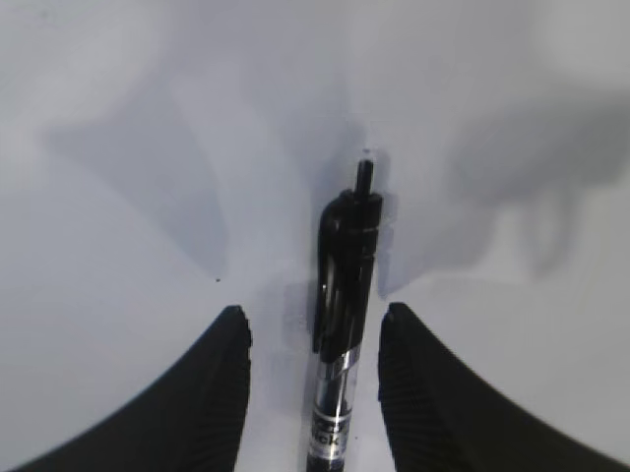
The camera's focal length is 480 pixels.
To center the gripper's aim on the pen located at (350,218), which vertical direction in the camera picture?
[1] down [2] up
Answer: [2]
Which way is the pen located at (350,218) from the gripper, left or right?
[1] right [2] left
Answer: [1]
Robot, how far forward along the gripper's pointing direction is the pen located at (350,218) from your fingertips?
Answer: 12 millimeters.
